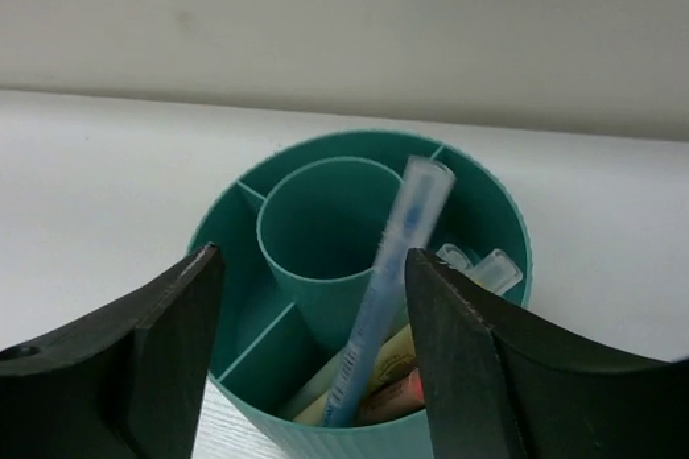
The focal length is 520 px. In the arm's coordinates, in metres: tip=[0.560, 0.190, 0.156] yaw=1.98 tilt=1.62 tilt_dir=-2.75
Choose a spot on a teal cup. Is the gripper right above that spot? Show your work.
Teal cup: pixel (329, 450)
Going straight down, the gripper lands at: (344, 352)
Error right in the image ≈ -0.010 m
Error up in the image ≈ -0.026 m
Image right, in the arm's axes = (cos(yaw), sin(yaw)) = (cos(1.98), sin(1.98)) = (-0.398, 0.917)
Image up, in the arm's axes = (-sin(yaw), cos(yaw)) = (-0.917, -0.398)
Move = error right · image right + error up · image up = -0.010 · (-0.398, 0.917) + (-0.026) · (-0.917, -0.398) = (0.028, 0.001) m
Goal = tip + move = (0.560, 0.190) + (0.028, 0.001) = (0.588, 0.191) m
Length of the move = √(0.028² + 0.001²) = 0.028 m
Lined up (within 0.02 m)? 0.028 ≥ 0.02, so no
